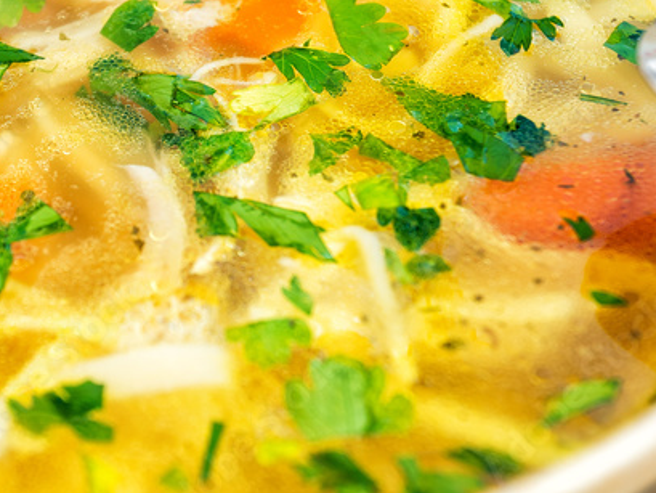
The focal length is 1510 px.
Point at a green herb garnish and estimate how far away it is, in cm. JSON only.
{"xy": [260, 224], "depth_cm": 20.8}
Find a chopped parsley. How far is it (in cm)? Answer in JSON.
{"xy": [475, 129], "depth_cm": 21.8}
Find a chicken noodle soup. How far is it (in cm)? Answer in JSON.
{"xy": [141, 183], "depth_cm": 21.7}
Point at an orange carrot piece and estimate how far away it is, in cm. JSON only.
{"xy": [589, 191], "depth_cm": 21.0}
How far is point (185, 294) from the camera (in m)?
0.202
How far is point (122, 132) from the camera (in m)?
0.225
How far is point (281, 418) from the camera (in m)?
0.186
